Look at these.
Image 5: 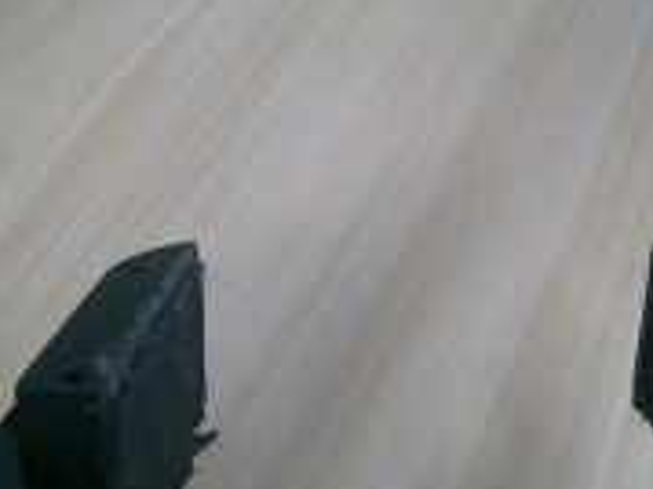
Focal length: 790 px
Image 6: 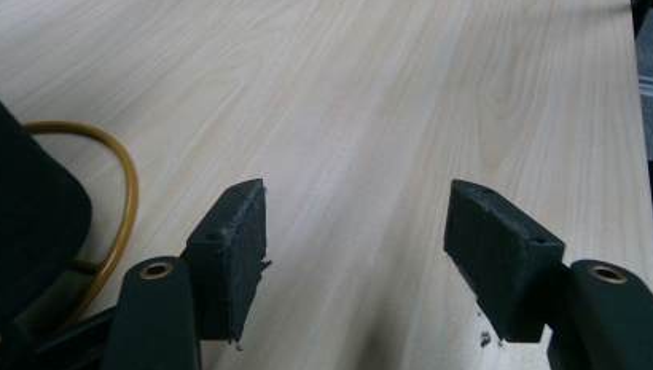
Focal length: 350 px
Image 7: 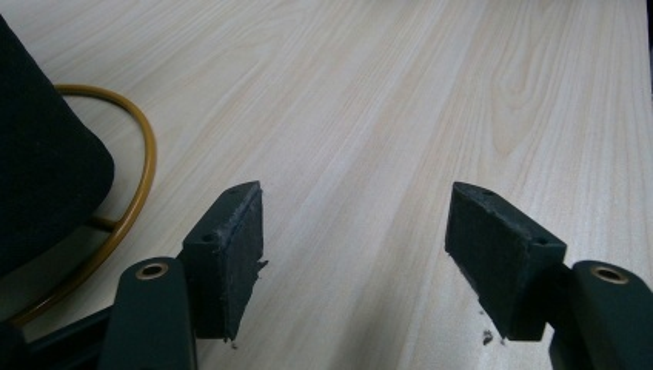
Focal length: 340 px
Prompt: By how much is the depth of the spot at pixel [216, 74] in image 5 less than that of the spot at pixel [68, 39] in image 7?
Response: 40 mm

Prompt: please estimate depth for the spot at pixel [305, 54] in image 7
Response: 227 mm

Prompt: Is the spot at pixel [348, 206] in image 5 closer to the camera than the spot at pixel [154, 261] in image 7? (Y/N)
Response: N

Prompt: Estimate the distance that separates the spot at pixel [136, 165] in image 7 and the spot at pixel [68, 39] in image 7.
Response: 153 mm

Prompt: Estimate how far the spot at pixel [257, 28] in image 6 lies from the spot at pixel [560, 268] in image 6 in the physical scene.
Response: 259 mm

